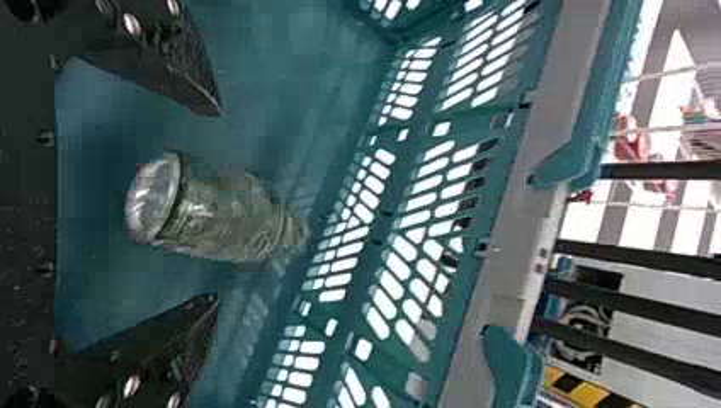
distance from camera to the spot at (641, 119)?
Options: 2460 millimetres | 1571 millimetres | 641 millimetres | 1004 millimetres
2460 millimetres
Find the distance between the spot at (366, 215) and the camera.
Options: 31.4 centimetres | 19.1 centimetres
31.4 centimetres
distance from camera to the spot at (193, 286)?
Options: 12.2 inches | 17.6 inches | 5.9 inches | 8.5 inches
12.2 inches
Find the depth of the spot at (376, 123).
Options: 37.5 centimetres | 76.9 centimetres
37.5 centimetres
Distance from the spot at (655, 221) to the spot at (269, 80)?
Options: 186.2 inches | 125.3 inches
125.3 inches
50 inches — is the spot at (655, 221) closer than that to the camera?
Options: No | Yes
No
